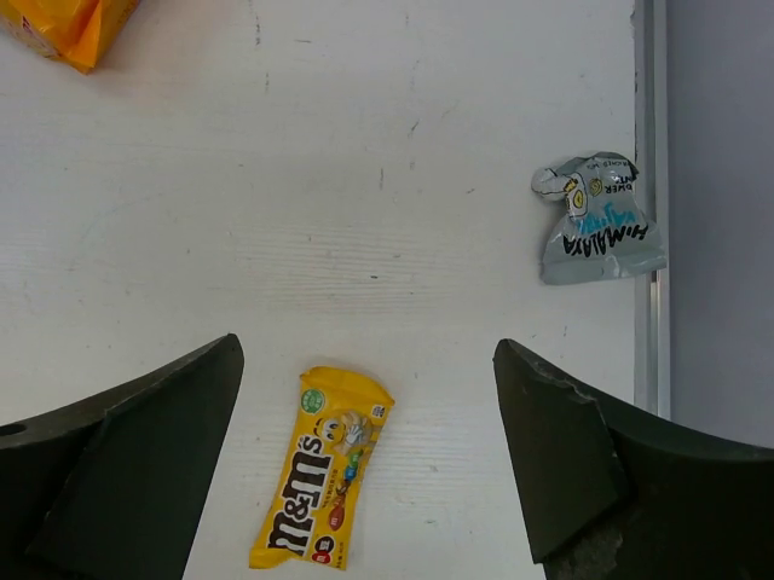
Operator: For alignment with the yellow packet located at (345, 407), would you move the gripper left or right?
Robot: left
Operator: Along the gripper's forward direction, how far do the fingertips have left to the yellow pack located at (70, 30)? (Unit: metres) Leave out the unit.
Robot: 0.206
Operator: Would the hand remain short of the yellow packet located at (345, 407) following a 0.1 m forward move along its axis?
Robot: no
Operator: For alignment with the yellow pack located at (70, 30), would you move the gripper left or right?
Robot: left
